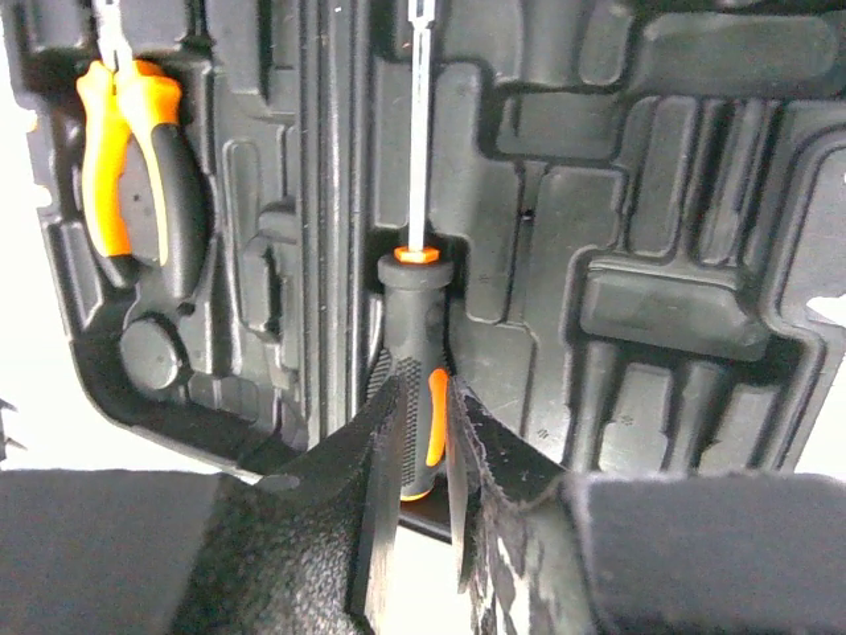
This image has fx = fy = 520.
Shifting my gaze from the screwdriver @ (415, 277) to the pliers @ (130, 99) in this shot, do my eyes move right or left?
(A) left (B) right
A
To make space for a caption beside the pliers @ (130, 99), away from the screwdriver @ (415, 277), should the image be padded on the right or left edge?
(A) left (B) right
A
